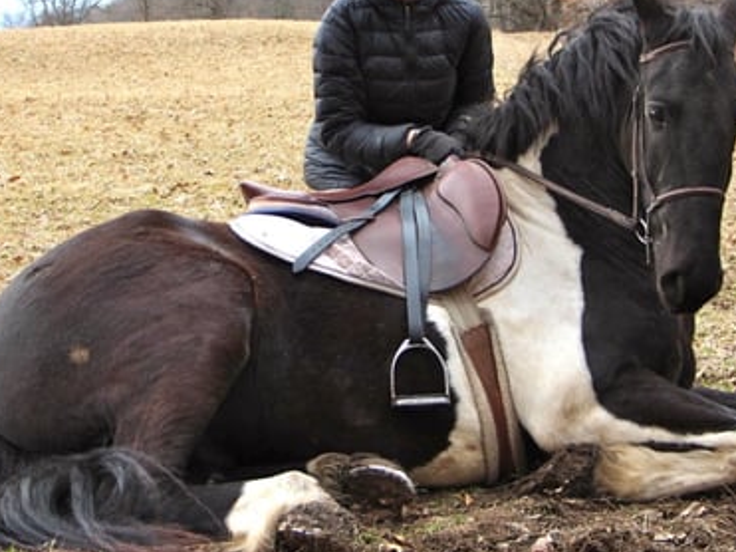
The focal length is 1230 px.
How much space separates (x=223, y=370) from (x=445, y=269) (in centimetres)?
91

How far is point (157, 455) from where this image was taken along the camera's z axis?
4.20 metres

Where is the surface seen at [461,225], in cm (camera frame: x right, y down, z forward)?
(35, -19, 465)

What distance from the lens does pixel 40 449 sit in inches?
176

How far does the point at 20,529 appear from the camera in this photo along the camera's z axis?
405 centimetres

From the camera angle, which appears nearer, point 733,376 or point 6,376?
point 6,376

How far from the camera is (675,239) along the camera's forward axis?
4.12m

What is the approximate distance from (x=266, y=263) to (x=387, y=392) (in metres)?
0.68

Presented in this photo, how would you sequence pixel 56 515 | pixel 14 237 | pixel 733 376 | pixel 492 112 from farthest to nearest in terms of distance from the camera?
pixel 14 237, pixel 733 376, pixel 492 112, pixel 56 515

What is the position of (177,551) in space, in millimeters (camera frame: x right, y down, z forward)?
(-587, 844, 3836)

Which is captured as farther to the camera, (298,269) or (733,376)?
(733,376)

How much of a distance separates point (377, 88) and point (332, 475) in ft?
5.61

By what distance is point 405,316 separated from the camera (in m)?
4.55

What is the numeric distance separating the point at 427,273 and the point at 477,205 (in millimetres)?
326

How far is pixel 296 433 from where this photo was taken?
4.54 m

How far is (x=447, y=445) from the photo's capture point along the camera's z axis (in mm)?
4583

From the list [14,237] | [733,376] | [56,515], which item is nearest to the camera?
[56,515]

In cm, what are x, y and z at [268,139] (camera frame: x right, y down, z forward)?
(-152, -208, 1876)

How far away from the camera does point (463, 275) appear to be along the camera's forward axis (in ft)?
15.1

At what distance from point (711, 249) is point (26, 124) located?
18.7 m

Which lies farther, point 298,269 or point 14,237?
point 14,237

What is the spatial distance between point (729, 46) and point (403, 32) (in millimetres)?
1442

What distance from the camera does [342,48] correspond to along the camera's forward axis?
512 centimetres
